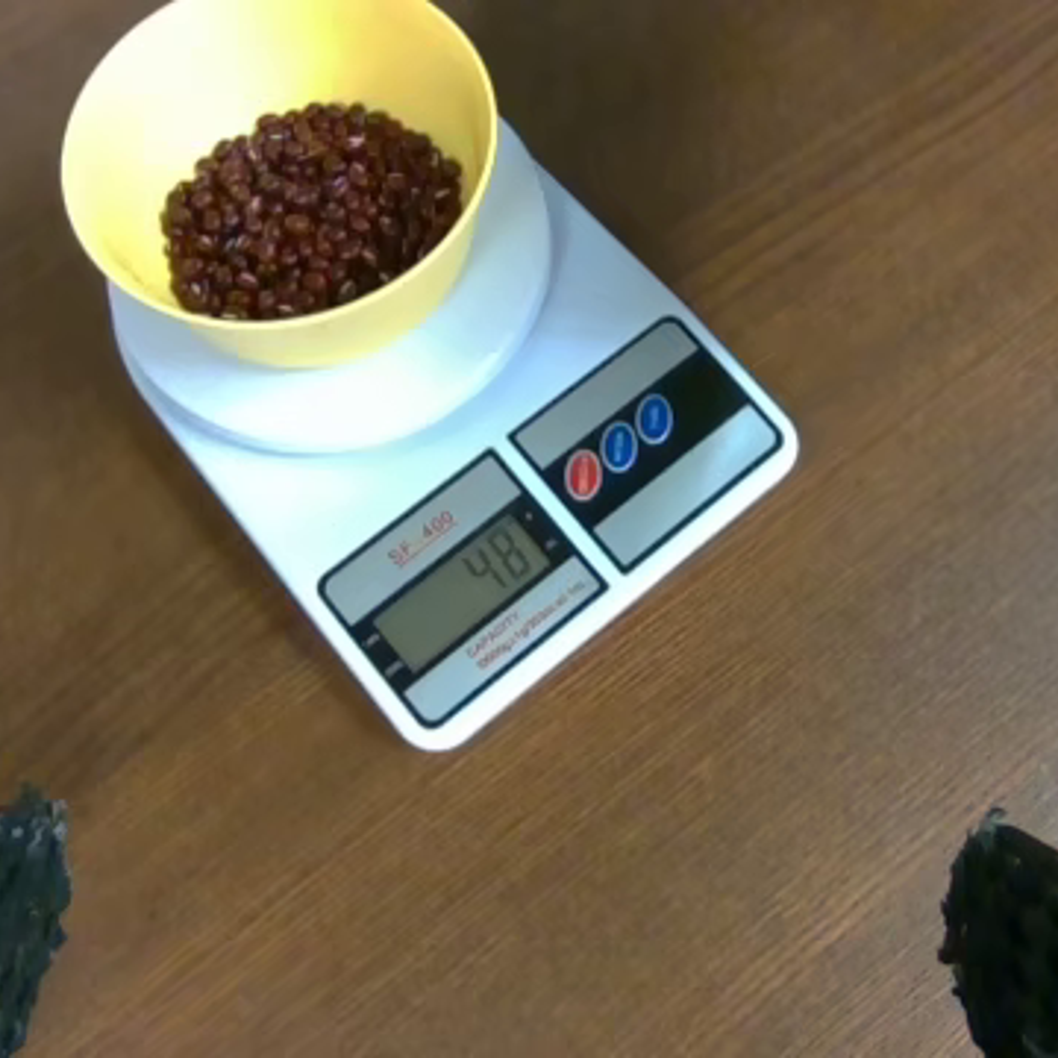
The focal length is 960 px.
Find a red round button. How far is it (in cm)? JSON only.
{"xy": [583, 468], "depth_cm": 29.3}
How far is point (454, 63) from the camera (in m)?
0.271
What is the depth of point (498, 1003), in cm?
26.4
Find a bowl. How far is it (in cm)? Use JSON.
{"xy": [221, 60], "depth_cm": 28.9}
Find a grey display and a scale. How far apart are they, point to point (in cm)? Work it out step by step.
Grey display: pixel (492, 571), depth ≈ 28.5 cm
Scale: pixel (471, 483), depth ≈ 29.1 cm
Offset across the image ≈ 2.7 cm
Depth offset = 29.1 - 28.5 = 0.6 cm
Straight-line distance = sqrt(offset across the image^2 + depth offset^2) = sqrt(2.7^2 + 0.6^2) = 2.8 cm
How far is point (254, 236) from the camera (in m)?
0.290
